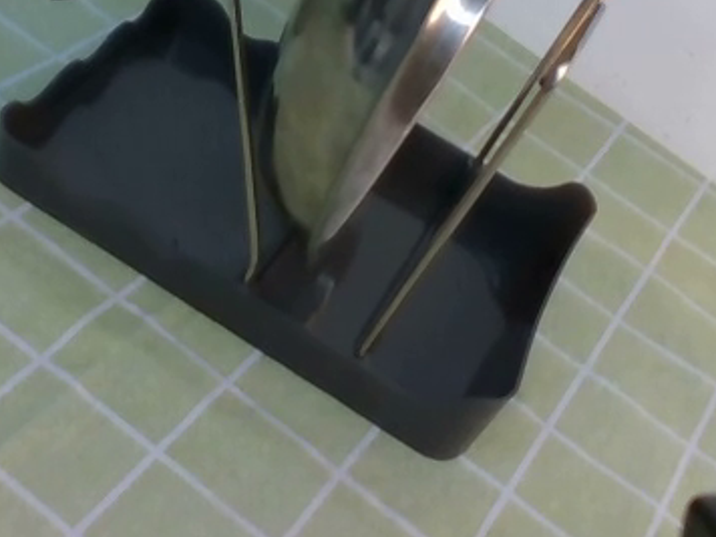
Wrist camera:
In the actual world, pixel [123, 342] is how far from the rack seen at [147, 182]? In cm, please. Answer: 8.1 cm
Given 110 cm, is pixel [461, 302] nearer the camera than that? Return a boolean. Answer: true
Of the rack seen at [147, 182] and pixel [97, 381], which one is farther from the camera? Answer: the rack seen at [147, 182]
Between pixel [123, 342] and pixel [540, 292], which is nearer the lens? Answer: pixel [123, 342]
